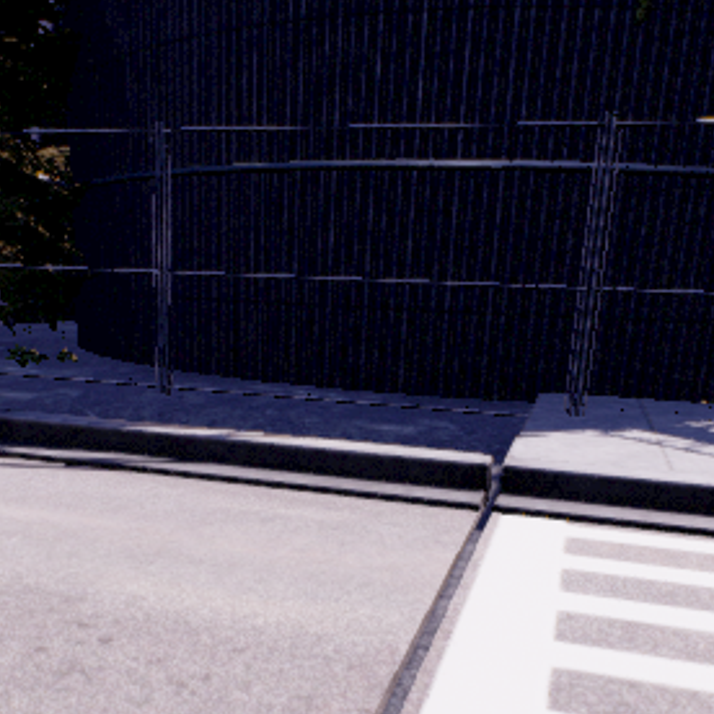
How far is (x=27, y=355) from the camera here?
13251mm

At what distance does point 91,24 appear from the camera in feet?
48.7

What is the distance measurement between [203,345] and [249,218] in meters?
2.04

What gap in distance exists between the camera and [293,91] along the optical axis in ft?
39.4

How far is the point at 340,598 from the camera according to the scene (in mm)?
4091

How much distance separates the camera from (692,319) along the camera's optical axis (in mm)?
11411

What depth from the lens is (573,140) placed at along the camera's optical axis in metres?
11.2

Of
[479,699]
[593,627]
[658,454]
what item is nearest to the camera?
[479,699]

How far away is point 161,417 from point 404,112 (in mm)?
5189

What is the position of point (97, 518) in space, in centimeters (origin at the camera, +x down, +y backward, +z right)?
(108, -531, -173)

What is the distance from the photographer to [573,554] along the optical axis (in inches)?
199

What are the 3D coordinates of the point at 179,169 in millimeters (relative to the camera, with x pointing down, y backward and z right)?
(-2662, -13106, -2675)

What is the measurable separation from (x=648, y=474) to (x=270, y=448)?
2936 millimetres

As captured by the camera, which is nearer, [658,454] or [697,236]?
[658,454]

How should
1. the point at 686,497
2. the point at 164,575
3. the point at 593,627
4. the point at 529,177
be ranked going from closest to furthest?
the point at 593,627 < the point at 164,575 < the point at 686,497 < the point at 529,177

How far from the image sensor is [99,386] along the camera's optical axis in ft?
36.2

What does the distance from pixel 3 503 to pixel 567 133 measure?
27.5ft

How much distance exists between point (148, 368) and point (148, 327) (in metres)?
0.75

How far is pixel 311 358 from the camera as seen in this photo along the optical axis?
39.7 feet

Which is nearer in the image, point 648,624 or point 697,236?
point 648,624

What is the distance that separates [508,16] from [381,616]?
9.10 m

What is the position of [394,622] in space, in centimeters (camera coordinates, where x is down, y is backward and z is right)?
(128, -382, 18)
